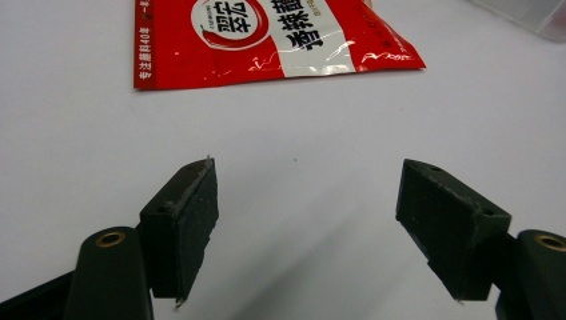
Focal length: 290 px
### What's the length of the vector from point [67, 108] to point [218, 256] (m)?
0.132 m

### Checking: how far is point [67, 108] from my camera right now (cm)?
17.4 cm

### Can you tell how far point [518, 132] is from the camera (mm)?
215 mm

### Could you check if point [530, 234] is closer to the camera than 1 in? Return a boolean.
false

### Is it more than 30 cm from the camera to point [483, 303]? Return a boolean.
false

